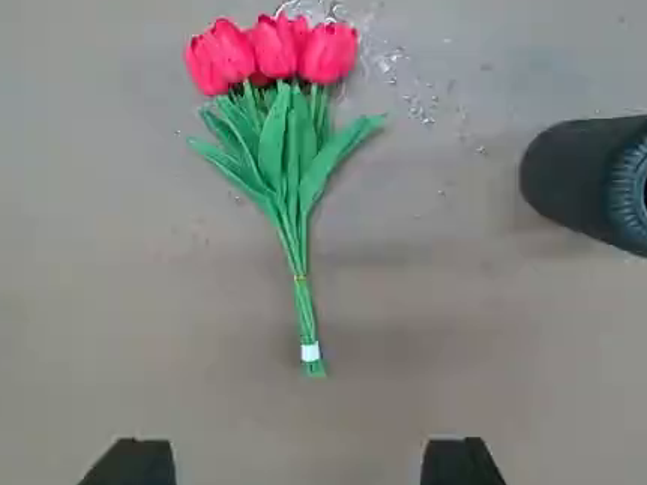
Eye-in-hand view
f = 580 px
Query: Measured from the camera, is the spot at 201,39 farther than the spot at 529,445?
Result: no
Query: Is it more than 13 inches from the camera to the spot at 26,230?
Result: yes
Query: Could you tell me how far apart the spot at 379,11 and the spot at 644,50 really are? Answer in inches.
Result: Best guess: 9.6 inches.
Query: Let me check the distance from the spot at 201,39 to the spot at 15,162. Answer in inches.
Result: 8.7 inches
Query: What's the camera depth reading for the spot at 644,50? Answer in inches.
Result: About 20.5 inches.
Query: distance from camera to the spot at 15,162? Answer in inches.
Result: I'd estimate 21.9 inches.
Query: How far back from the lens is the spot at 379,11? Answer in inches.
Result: Its depth is about 20.6 inches.
